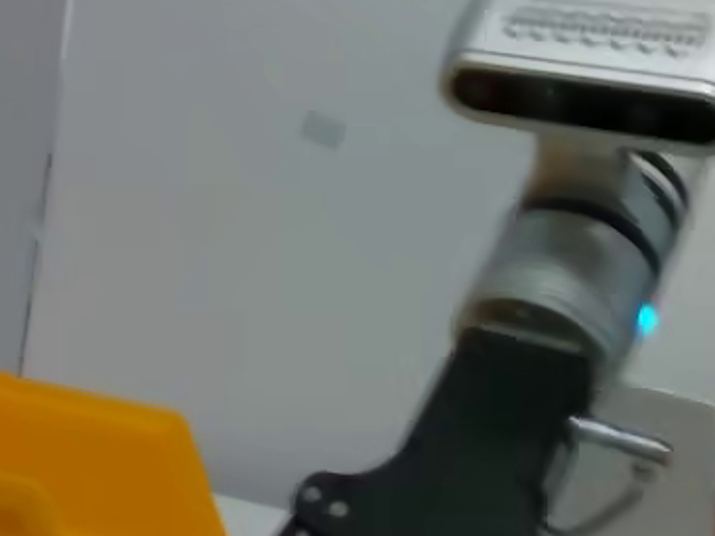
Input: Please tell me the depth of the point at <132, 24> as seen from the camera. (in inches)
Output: 34.2
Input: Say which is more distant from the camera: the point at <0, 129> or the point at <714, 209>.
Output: point at <714, 209>
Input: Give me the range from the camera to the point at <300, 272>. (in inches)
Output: 34.4
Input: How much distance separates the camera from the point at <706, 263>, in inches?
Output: 100.4
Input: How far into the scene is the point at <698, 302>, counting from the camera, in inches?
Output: 100.8
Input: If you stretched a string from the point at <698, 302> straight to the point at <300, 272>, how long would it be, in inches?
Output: 72.5
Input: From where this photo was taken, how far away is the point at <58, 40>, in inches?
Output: 34.0
